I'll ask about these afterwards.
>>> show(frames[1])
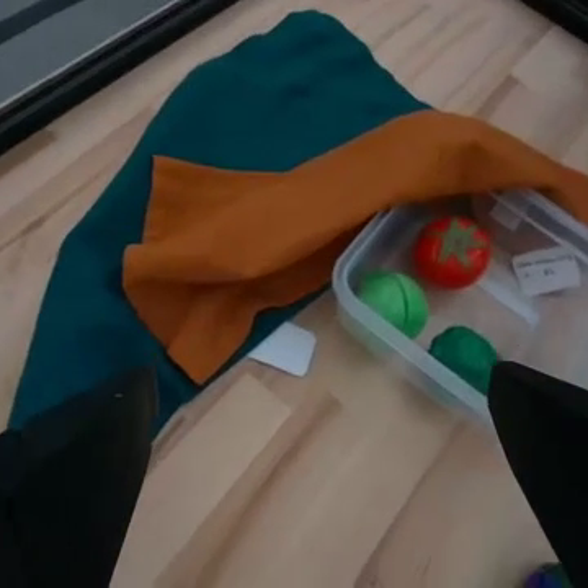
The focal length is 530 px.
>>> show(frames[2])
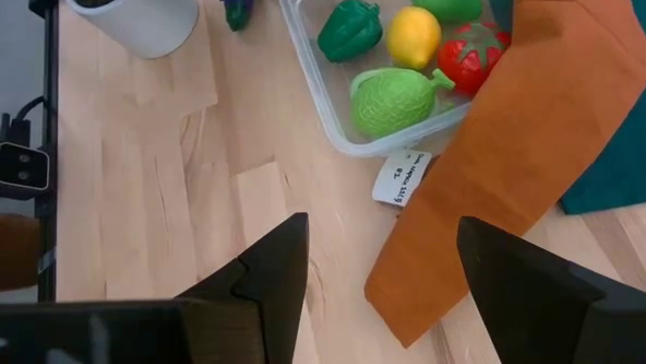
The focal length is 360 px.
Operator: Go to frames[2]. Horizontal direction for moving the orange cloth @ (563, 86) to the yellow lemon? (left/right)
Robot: left
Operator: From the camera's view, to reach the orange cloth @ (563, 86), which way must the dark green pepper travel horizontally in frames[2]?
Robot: right
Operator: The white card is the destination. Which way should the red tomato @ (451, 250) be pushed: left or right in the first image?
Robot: left
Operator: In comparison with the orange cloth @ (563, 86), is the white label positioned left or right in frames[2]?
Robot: left
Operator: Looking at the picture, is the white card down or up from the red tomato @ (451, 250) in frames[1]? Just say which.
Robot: down
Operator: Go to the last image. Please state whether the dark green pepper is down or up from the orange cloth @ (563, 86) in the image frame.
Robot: up
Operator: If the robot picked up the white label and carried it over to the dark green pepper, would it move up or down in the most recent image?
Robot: up
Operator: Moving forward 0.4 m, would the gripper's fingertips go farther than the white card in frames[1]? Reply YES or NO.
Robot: YES
